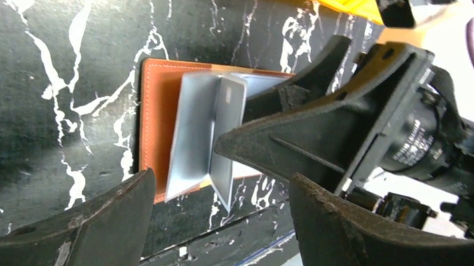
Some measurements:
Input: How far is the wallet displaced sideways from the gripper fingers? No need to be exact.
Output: I need to move sideways to line up with the wallet, and the move is 38 mm to the left.
